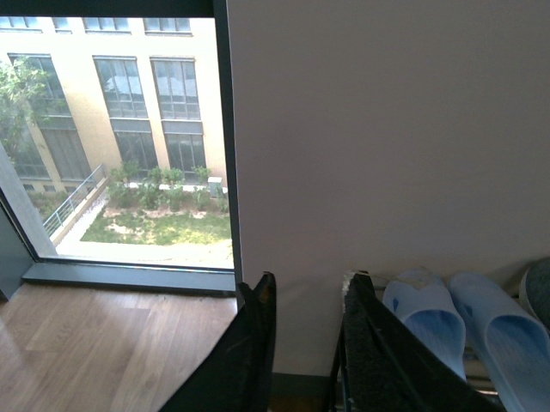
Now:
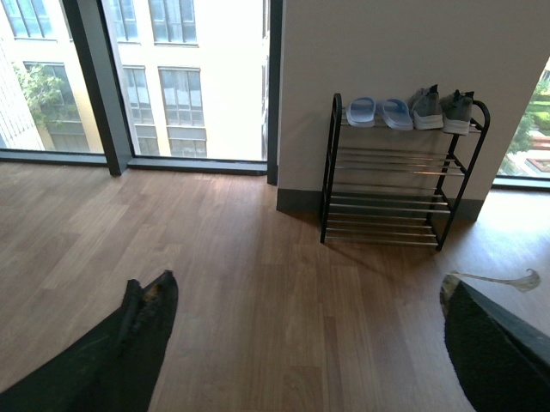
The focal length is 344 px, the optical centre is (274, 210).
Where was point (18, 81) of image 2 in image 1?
[4, 73]
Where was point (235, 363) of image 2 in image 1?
out of view
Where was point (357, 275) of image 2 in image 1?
hidden
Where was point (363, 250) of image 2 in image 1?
hidden
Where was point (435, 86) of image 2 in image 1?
hidden
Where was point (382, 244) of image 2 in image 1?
hidden
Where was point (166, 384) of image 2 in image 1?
out of view
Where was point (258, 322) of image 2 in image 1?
hidden
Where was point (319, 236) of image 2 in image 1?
hidden
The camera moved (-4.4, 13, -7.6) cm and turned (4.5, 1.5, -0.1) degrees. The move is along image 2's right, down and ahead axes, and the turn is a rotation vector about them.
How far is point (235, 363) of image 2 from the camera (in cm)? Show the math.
Match in image 1: out of view, so can't triangulate
Depth ≈ 84.9 cm
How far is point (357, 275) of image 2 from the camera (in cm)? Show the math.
Match in image 1: hidden, so can't triangulate
Depth ≈ 112.0 cm
